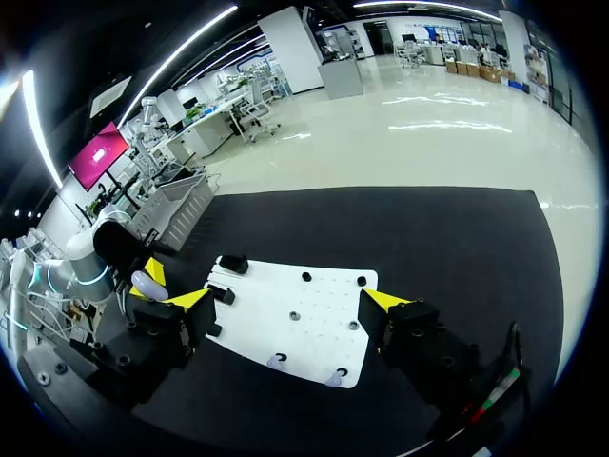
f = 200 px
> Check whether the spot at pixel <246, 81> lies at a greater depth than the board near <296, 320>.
Yes
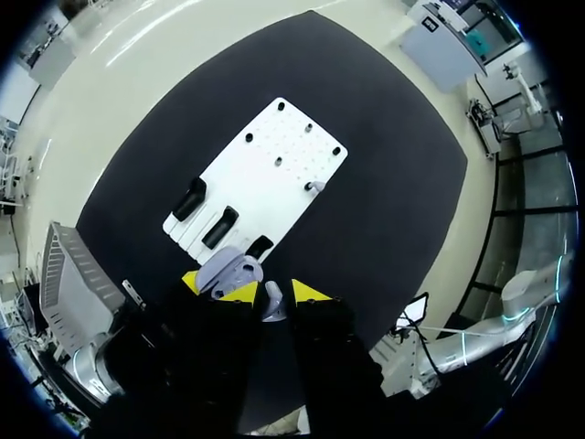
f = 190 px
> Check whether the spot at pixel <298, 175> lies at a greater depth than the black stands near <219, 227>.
Yes
